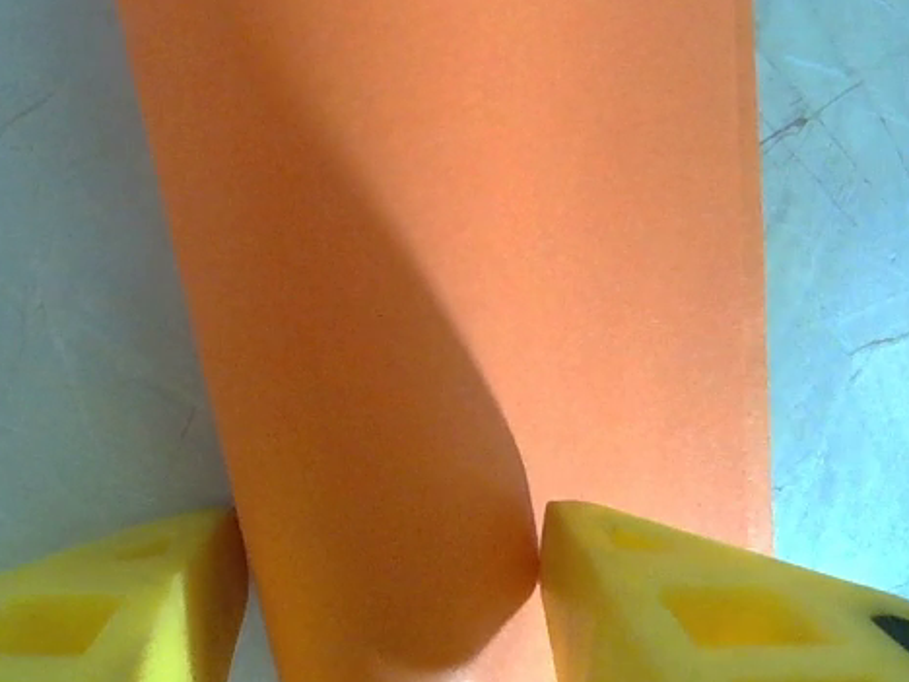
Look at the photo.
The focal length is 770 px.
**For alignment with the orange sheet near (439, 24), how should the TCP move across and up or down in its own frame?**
Right 0.6cm; up 5.8cm.

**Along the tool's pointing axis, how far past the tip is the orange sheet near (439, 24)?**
About 2.0cm.

